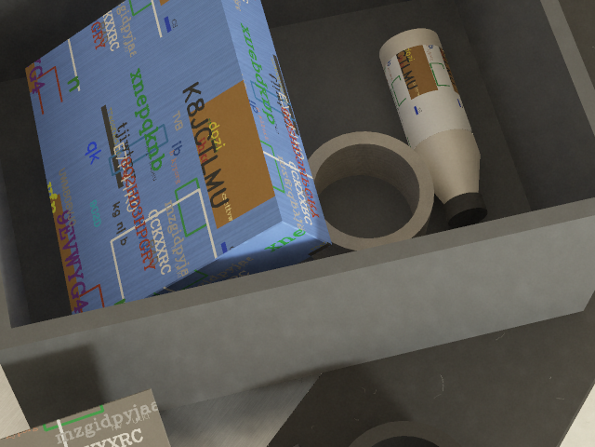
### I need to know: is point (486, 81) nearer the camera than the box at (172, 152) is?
no

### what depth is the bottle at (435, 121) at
1021 mm.

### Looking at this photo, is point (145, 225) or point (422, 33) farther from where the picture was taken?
That's point (422, 33).

